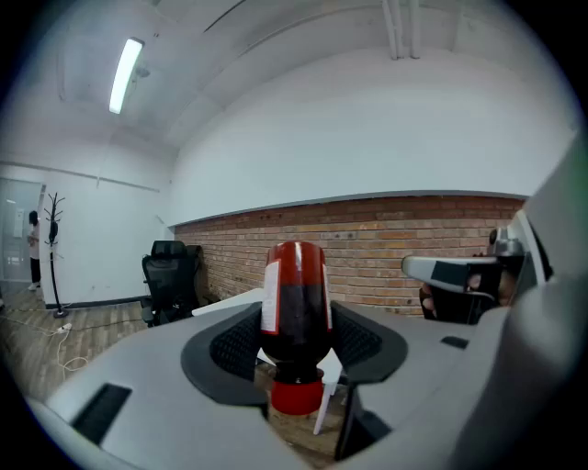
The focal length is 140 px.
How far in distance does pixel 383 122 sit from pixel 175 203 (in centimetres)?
303.4

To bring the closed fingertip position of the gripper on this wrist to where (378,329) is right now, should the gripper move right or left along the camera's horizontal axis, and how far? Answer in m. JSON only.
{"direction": "right", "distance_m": 0.040}

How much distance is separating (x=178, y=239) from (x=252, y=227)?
1.975 m

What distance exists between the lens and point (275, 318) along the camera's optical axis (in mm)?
86

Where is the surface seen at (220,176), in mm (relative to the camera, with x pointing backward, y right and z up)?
(-1335, -797, 635)

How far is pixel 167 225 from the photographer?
2148mm

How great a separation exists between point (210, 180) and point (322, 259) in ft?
5.842

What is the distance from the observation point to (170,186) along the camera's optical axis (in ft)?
7.400

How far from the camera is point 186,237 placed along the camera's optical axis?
1.953 meters

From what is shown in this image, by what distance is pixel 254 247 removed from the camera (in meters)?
1.224

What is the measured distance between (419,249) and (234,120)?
7.259 ft

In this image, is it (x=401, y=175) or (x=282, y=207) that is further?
(x=282, y=207)

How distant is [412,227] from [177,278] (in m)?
1.946

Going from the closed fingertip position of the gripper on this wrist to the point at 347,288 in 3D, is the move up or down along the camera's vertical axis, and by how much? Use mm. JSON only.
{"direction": "down", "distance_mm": 299}

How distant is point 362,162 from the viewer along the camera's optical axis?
706mm

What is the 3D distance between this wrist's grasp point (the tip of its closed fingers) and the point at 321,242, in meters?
0.857

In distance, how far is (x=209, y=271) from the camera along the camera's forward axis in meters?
1.566

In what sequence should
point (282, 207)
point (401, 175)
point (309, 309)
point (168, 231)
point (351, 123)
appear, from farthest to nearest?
point (168, 231) > point (282, 207) > point (351, 123) > point (401, 175) > point (309, 309)

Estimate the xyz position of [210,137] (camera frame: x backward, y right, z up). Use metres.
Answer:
(-1.590, -1.203, 1.427)

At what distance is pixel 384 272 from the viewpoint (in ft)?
2.456

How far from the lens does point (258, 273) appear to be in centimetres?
118.4

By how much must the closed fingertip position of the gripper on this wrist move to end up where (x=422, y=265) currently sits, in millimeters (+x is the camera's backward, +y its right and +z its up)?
(-3, 127, 21)

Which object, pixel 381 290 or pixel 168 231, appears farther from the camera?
pixel 168 231

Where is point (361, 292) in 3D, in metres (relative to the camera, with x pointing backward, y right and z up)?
(-0.801, 0.434, -0.368)

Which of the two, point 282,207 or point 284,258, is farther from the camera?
point 282,207

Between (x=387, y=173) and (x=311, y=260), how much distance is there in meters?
0.821

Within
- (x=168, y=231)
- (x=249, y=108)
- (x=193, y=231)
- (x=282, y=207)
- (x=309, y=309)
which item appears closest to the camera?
(x=309, y=309)
